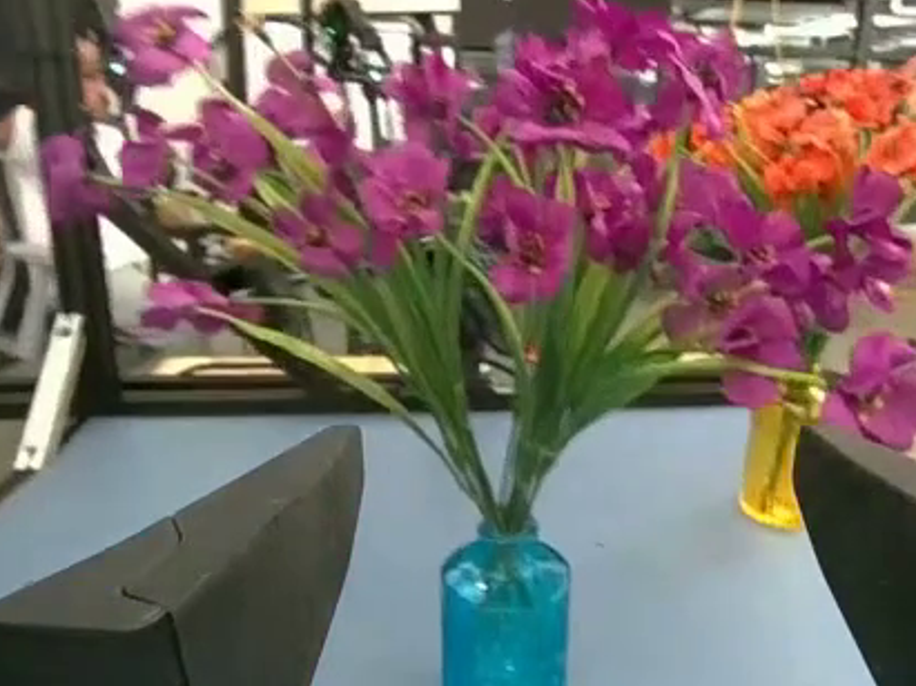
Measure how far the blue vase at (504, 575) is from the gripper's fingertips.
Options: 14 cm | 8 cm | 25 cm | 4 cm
25 cm
